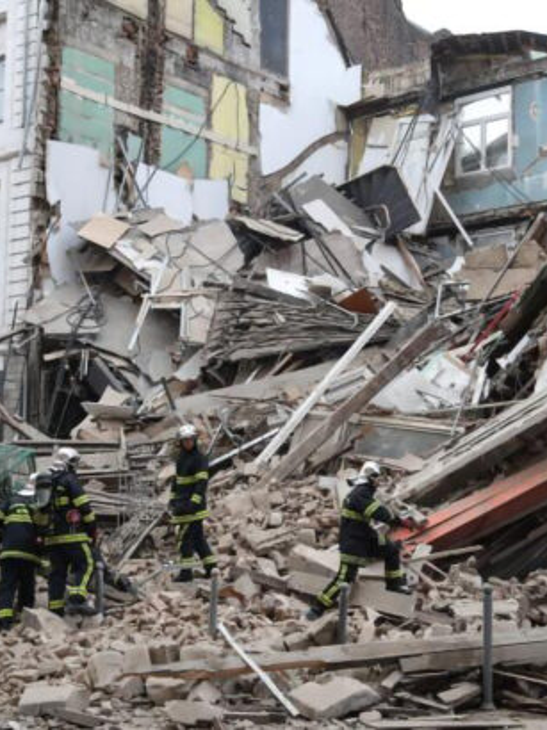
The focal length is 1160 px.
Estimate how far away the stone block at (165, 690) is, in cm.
837.5
